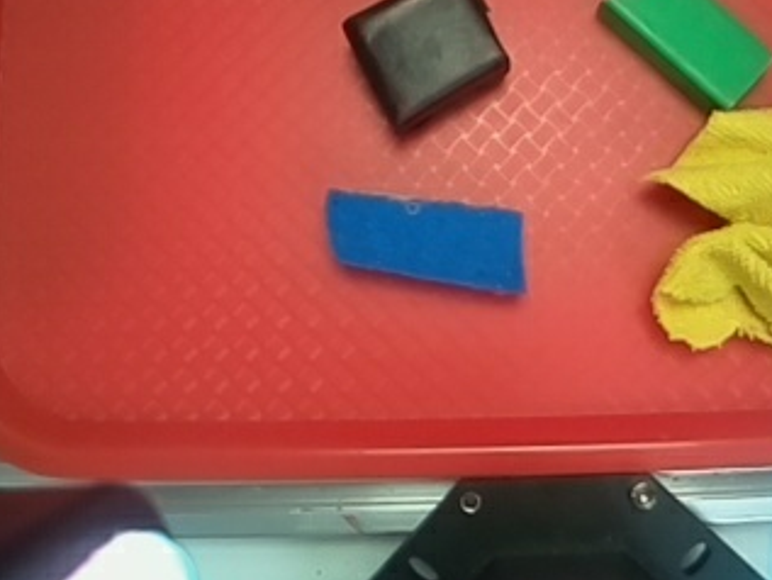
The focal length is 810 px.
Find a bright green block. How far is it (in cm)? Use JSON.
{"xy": [685, 28], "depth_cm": 29.0}
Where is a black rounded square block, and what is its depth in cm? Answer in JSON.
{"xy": [427, 42], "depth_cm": 27.3}
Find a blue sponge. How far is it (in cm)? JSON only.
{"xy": [427, 242], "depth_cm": 27.8}
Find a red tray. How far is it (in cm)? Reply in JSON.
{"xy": [120, 313], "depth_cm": 28.6}
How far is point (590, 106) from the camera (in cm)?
29.8
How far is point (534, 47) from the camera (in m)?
0.299
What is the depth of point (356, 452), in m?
0.277
